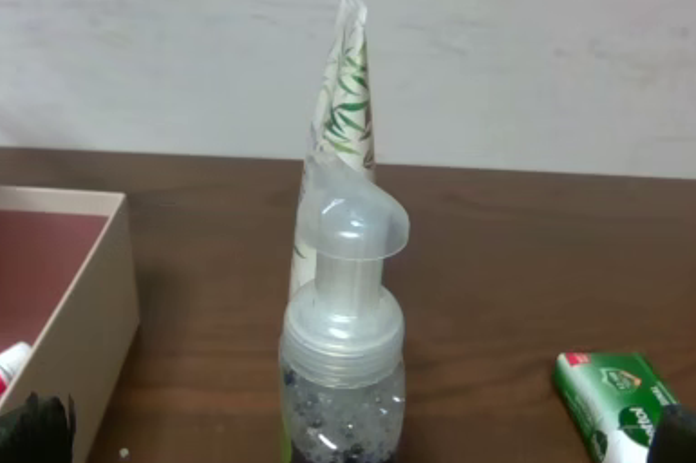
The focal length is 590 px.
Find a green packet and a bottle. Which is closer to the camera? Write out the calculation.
Green packet: pixel (610, 387), depth ≈ 32.0 cm
Bottle: pixel (340, 344), depth ≈ 18.4 cm
Comparison: 18.4 < 32.0
Closer to the camera: bottle
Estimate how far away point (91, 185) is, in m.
0.530
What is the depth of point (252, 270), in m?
0.436
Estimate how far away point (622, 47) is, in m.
0.574
